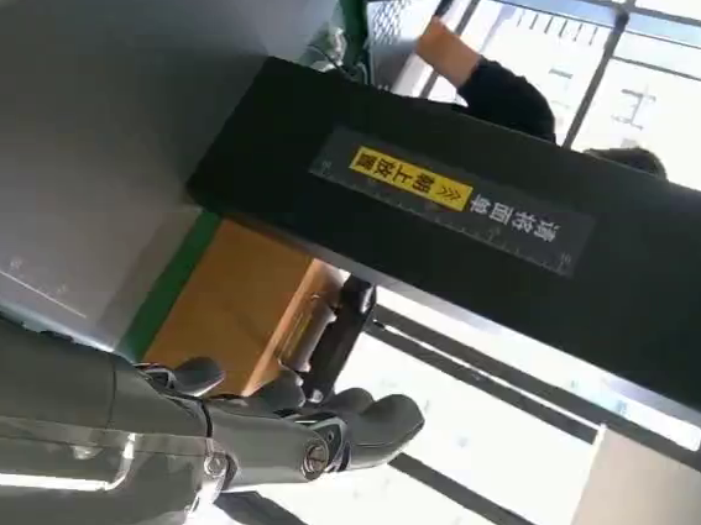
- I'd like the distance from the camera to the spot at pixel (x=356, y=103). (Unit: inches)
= 18
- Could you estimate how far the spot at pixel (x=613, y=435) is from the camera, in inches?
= 101
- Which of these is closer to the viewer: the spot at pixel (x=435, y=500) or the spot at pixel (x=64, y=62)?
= spot at pixel (x=64, y=62)
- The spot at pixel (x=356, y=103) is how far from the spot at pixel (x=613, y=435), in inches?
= 102
